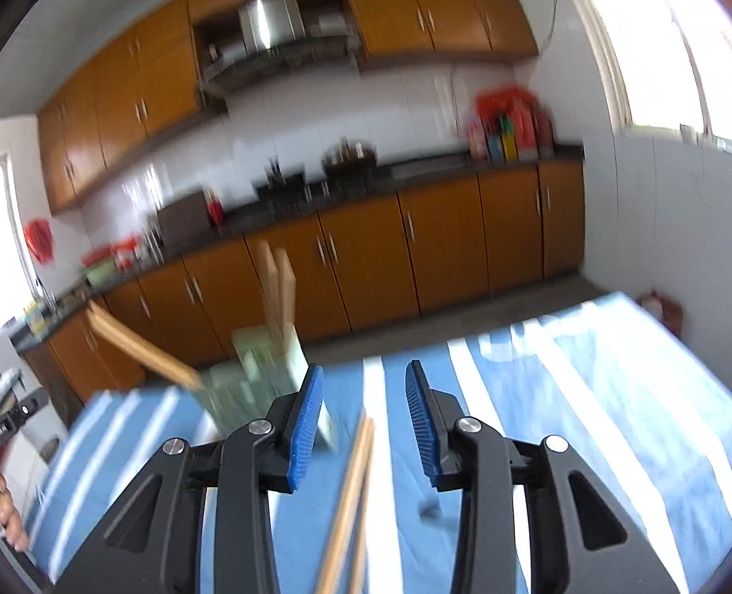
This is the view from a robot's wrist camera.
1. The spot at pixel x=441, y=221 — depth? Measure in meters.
1.411 meters
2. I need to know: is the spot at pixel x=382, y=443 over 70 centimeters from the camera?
no
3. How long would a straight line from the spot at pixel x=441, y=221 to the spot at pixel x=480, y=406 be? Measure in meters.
1.213 meters
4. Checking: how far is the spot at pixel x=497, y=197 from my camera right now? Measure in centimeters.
137.2 centimeters
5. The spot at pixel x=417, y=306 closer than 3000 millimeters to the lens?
yes
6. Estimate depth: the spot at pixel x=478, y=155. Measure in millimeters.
1702 millimeters
